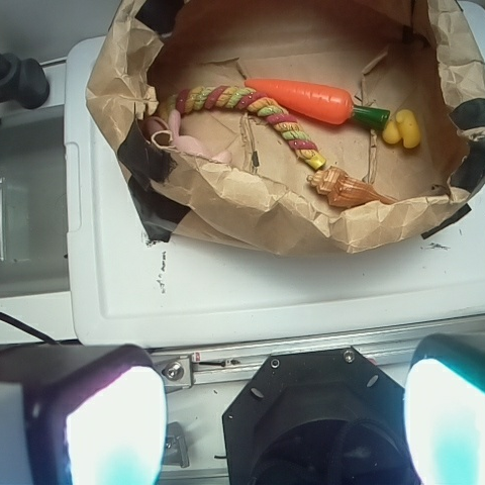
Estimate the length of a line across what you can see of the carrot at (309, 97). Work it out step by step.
True size ≈ 12.1 cm
Edges: (253, 79), (385, 123)
Size in the image = √((385 − 253)² + (123 − 79)²) = 139 px
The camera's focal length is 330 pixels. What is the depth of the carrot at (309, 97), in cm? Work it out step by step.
Distance from the camera = focal length × true size / size in the image = 330 × 12.1 / 139 = 28.7 cm
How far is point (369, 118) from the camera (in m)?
0.28
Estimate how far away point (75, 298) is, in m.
0.29
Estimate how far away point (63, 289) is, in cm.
30.0
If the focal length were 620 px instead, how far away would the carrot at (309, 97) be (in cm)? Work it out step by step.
Distance from the camera = focal length × true size / size in the image = 620 × 12.1 / 139 = 54.0 cm
